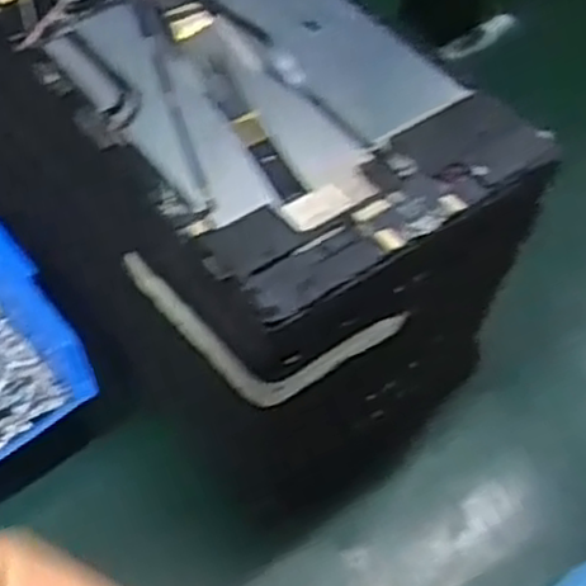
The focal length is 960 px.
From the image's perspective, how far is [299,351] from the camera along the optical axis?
36.3 cm

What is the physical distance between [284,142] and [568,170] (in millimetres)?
732

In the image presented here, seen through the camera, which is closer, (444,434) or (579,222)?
(444,434)

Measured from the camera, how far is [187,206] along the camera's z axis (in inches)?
13.85

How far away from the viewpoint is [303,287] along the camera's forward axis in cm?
33.3

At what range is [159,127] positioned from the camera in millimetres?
379

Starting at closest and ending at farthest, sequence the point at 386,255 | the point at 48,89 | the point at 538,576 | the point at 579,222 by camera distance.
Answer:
1. the point at 386,255
2. the point at 48,89
3. the point at 538,576
4. the point at 579,222

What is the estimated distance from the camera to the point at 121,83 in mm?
391

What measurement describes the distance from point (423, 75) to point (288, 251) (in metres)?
0.119

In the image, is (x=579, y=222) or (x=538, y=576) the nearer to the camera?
(x=538, y=576)

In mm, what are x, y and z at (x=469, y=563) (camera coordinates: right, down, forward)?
(79, 123, 455)

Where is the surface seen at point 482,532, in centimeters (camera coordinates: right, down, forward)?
(8.6, 11.0, 46.4)

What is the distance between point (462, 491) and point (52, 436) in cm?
20.2

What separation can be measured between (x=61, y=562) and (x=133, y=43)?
26.1 cm

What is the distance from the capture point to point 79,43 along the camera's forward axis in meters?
0.400

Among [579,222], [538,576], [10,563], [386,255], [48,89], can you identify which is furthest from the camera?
[579,222]

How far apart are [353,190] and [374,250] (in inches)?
1.18

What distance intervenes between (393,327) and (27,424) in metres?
0.185

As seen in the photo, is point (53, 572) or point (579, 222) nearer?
point (53, 572)

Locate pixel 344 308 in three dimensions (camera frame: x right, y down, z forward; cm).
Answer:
(1.8, 0.6, 36.2)

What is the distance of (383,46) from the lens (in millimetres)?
417

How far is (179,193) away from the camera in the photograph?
35.6cm

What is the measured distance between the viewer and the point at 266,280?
331 mm
